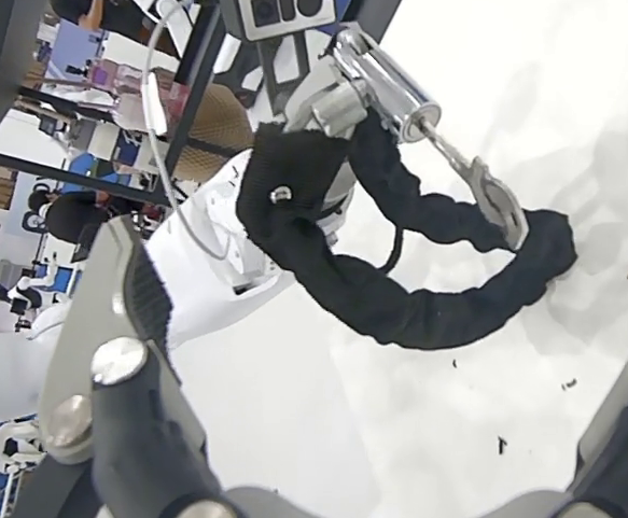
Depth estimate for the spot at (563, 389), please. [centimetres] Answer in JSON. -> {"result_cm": 31.0}
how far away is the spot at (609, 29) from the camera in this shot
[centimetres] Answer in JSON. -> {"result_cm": 31.5}
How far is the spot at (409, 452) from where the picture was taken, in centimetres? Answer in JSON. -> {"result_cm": 44.0}
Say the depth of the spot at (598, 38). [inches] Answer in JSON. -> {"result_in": 12.7}
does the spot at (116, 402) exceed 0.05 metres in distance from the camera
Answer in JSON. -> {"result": true}
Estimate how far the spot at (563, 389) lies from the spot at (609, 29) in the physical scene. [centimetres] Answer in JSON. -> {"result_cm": 25.2}
